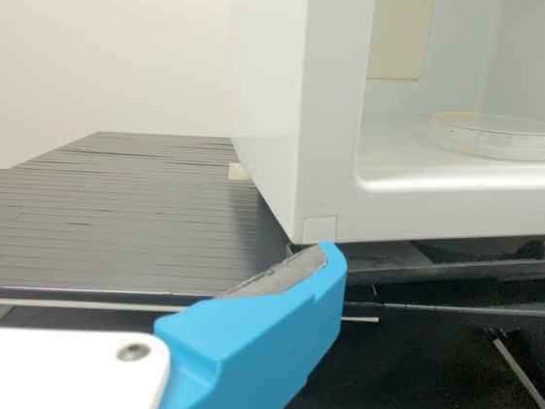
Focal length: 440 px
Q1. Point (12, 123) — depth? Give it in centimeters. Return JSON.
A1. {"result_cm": 104.2}

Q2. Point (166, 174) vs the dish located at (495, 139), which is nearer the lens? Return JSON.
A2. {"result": "dish located at (495, 139)"}

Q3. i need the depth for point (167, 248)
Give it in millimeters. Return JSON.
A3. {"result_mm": 328}

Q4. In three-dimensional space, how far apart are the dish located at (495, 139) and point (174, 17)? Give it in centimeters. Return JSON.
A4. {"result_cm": 83.0}

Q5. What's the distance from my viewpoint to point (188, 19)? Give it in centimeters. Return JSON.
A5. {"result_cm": 95.4}

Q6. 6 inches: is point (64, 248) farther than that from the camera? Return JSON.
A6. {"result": true}

